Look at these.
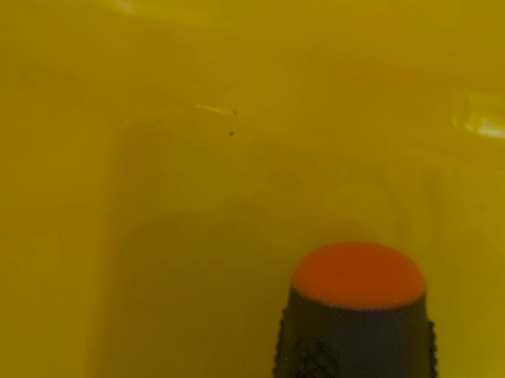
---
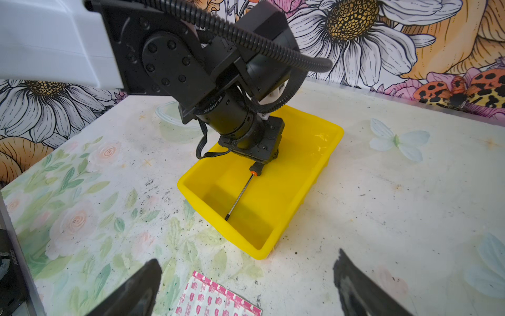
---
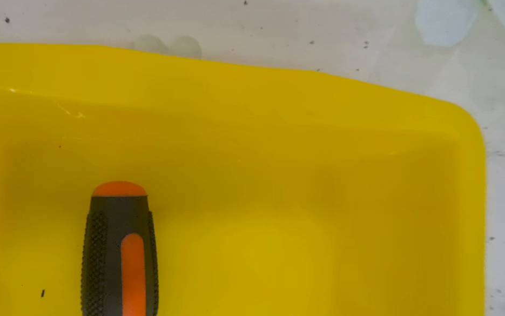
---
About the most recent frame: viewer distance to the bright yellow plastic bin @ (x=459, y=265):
12 centimetres
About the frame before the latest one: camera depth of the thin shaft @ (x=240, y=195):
33 centimetres
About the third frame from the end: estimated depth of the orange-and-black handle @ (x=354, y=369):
7 centimetres
